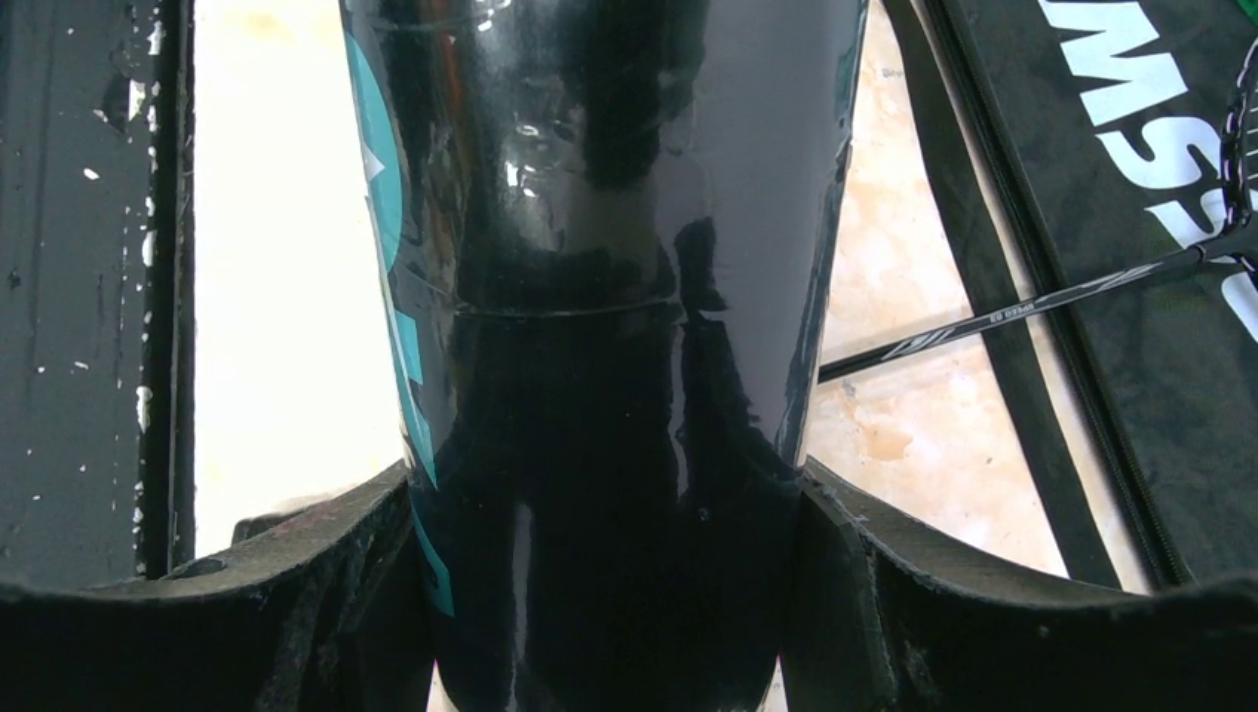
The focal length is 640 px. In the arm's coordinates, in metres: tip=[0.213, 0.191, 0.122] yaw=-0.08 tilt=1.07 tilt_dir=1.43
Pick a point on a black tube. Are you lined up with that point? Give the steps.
Black tube: at (604, 140)
Spot straight below the gripper: (612, 448)
Error right in the picture: about -0.011 m
Error up in the picture: about 0.024 m
Picture right, in the arm's axes = (cos(yaw), sin(yaw)) = (cos(-0.08), sin(-0.08)) = (0.997, -0.080)
Picture up, in the arm's axes = (-sin(yaw), cos(yaw)) = (0.080, 0.997)
Move = error right * picture right + error up * picture up = -0.011 * (0.997, -0.080) + 0.024 * (0.080, 0.997) = (-0.009, 0.025) m
Goal = tip + move = (0.213, 0.191) + (-0.009, 0.025) = (0.204, 0.216) m
Length of the move = sqrt((-0.009)^2 + 0.025^2) = 0.027 m
Lined up (within 0.02 m)? 0.027 >= 0.02, so no
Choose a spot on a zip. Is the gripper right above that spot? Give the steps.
Zip: at (1163, 562)
Spot straight below the gripper: (612, 448)
Error right in the picture: about 0.244 m
Error up in the picture: about -0.040 m
Picture right, in the arm's axes = (cos(yaw), sin(yaw)) = (cos(-0.08), sin(-0.08)) = (0.997, -0.080)
Picture up, in the arm's axes = (-sin(yaw), cos(yaw)) = (0.080, 0.997)
Move = error right * picture right + error up * picture up = 0.244 * (0.997, -0.080) + (-0.040) * (0.080, 0.997) = (0.240, -0.059) m
Goal = tip + move = (0.213, 0.191) + (0.240, -0.059) = (0.453, 0.132) m
Length of the move = sqrt(0.240^2 + (-0.059)^2) = 0.247 m
Lined up (within 0.02 m)? 0.247 >= 0.02, so no
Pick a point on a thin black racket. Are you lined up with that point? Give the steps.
Thin black racket: at (1190, 255)
Spot straight below the gripper: (612, 448)
Error right in the picture: about 0.249 m
Error up in the picture: about 0.087 m
Picture right, in the arm's axes = (cos(yaw), sin(yaw)) = (cos(-0.08), sin(-0.08)) = (0.997, -0.080)
Picture up, in the arm's axes = (-sin(yaw), cos(yaw)) = (0.080, 0.997)
Move = error right * picture right + error up * picture up = 0.249 * (0.997, -0.080) + 0.087 * (0.080, 0.997) = (0.255, 0.067) m
Goal = tip + move = (0.213, 0.191) + (0.255, 0.067) = (0.468, 0.258) m
Length of the move = sqrt(0.255^2 + 0.067^2) = 0.264 m
Lined up (within 0.02 m)? 0.264 >= 0.02, so no
